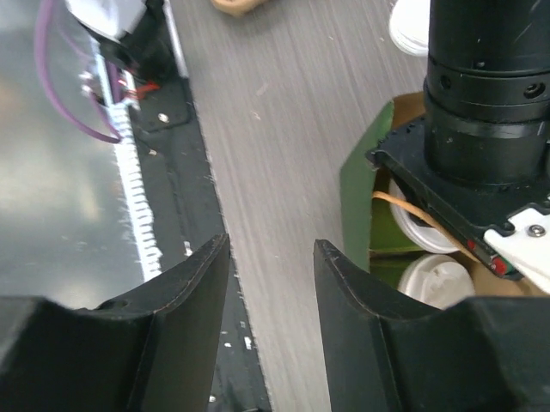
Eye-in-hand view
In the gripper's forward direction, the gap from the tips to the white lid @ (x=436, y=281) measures 7.1cm.
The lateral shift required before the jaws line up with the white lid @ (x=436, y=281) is 15.8cm right.
